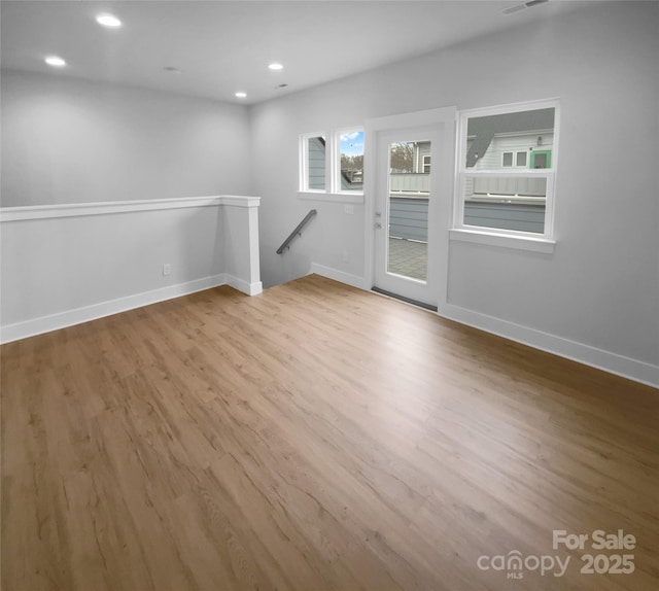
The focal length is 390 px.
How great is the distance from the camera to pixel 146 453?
7.11ft

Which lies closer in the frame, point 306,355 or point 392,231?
point 306,355

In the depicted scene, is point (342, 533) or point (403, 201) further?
point (403, 201)

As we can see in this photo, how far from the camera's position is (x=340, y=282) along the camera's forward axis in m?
5.51

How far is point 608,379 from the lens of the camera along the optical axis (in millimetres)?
2953

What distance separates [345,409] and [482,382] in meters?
1.09

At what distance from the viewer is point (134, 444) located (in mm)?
2242

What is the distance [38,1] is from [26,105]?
236 cm

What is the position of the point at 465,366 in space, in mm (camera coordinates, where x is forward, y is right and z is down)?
(3160, 1105, 571)

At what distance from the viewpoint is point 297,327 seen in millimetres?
3953

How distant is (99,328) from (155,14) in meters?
2.85

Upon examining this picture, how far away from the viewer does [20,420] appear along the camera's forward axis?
8.17ft

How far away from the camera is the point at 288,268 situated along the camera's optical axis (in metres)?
6.49

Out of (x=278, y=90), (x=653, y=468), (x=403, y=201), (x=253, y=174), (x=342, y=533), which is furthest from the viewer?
(x=253, y=174)

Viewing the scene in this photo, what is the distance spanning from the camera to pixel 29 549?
63.6 inches

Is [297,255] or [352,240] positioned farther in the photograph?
[297,255]

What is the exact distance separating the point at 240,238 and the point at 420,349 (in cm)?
272

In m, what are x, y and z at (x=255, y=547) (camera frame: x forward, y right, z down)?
(1.61, -0.30, 1.04)

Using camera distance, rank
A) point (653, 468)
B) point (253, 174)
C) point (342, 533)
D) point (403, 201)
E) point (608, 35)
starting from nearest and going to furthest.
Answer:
1. point (342, 533)
2. point (653, 468)
3. point (608, 35)
4. point (403, 201)
5. point (253, 174)

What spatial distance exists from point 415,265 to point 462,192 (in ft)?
3.35

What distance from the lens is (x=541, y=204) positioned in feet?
12.3

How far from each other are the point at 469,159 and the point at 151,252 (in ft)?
12.0

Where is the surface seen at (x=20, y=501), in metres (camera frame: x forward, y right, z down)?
(1.85, -1.47, 0.98)
